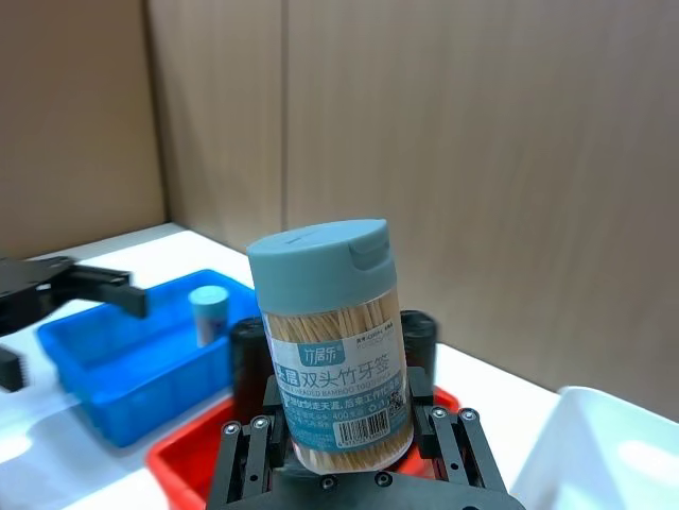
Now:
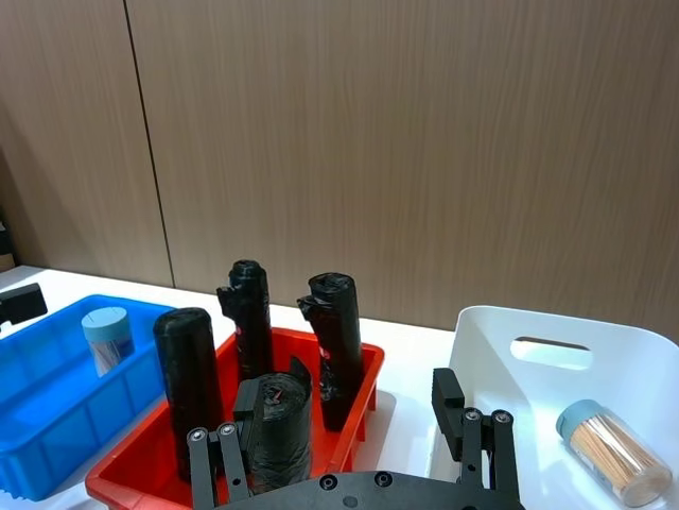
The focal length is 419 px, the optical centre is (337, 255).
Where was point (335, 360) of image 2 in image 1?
hidden
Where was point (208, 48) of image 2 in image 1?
[352, 47]
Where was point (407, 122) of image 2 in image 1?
[552, 152]
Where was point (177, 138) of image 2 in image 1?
[309, 132]
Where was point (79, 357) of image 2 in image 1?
[185, 323]
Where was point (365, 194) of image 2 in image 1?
[486, 223]
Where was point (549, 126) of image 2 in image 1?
out of view
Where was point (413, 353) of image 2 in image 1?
[502, 408]
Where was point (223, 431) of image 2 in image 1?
on the gripper
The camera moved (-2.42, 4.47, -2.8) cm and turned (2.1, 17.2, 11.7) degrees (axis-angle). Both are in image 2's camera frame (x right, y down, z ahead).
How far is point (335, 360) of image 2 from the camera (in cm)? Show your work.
In image 1: hidden, so can't triangulate
Depth ≈ 41.2 cm
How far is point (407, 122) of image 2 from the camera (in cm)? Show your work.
In image 1: (552, 152)
Lens distortion: small
Without the rotation = (552, 152) rotated by (-2.1, -17.2, -11.7) degrees = (390, 151)
Parallax in y = 151 - 122 = 29 px
Pixels from centre = 151 - 255 = -104 px
Depth = (focal length * move down - pixels from centre * move ahead) / parallax = (419 * 4.47 - (-104) * (-2.8)) / 29 = (1872.93 - 291.2) / 29 = 1581.73 / 29 = 54.5 cm
